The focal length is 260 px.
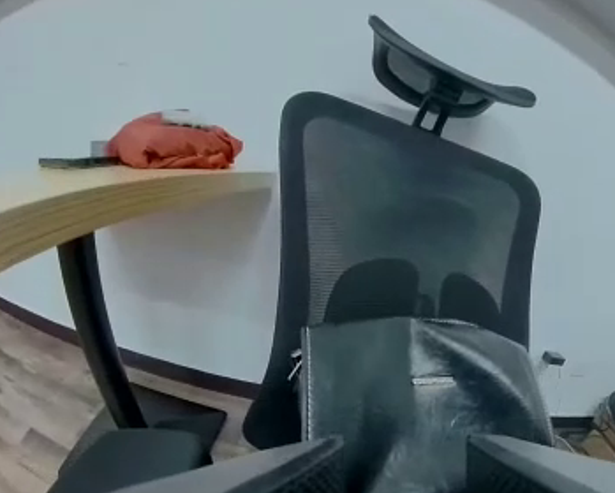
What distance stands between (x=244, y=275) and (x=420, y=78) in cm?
61.1

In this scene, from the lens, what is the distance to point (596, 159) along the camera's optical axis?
464 millimetres

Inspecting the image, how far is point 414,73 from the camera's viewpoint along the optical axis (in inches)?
18.65

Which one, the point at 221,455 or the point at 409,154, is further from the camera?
the point at 221,455

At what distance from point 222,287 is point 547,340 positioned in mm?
1035

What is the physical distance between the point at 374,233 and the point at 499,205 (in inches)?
11.12

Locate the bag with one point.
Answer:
[409, 381]

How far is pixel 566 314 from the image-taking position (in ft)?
1.841

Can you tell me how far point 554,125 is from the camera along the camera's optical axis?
1.600ft

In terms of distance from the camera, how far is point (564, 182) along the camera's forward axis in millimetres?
505

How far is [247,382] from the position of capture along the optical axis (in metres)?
0.832

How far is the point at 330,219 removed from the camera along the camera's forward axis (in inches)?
15.72

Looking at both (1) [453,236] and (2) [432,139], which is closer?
(1) [453,236]

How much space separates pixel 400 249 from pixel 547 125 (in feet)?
1.837

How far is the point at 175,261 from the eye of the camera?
30.49 inches

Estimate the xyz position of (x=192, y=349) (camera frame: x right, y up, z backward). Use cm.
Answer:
(-38.5, -30.9, -84.2)

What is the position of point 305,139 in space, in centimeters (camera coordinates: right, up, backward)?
(-0.8, 17.0, -44.3)

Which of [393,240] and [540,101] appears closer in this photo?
[393,240]
